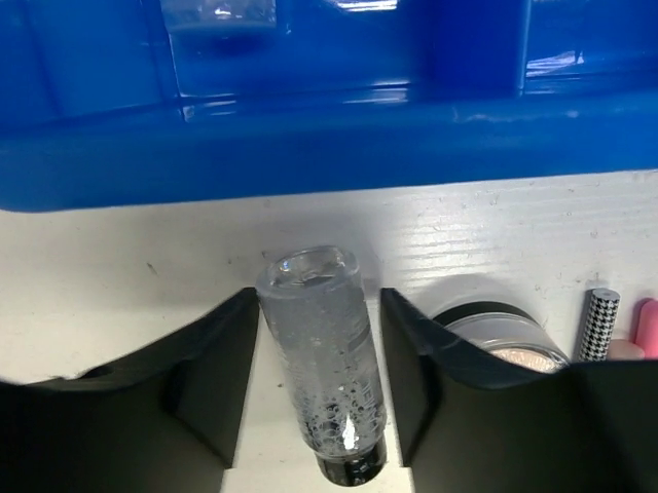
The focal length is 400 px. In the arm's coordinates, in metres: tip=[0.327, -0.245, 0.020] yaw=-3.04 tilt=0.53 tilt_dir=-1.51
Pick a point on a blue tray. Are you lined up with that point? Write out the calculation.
Blue tray: at (309, 154)
Going straight down, the gripper lands at: (316, 295)
Error right in the picture: about 0.000 m
Error up in the picture: about 0.061 m
Picture right, in the arm's axes = (cos(yaw), sin(yaw)) = (cos(-3.04), sin(-3.04)) = (-0.995, -0.101)
Picture up, in the arm's axes = (-sin(yaw), cos(yaw)) = (0.101, -0.995)
Move = error right * picture right + error up * picture up = 0.000 * (-0.995, -0.101) + 0.061 * (0.101, -0.995) = (0.006, -0.061) m
Goal = tip + move = (0.327, -0.245) + (0.006, -0.061) = (0.333, -0.306) m
Length of the move = sqrt(0.006^2 + (-0.061)^2) = 0.061 m
Lined up (within 0.02 m)? 0.061 >= 0.02, so no
